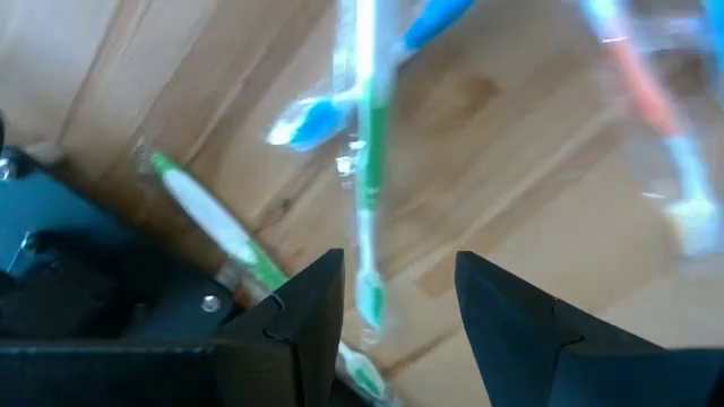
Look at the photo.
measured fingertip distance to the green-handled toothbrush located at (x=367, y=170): 0.07 metres
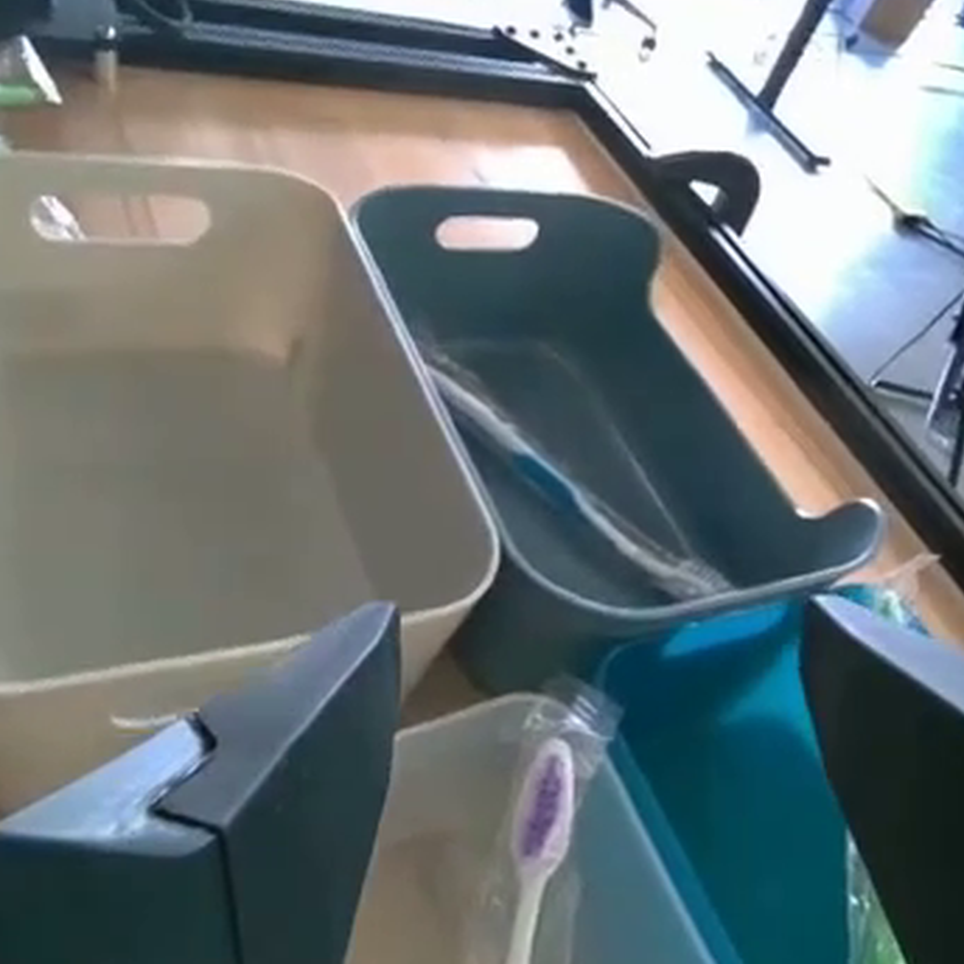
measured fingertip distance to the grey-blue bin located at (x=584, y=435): 0.29 metres
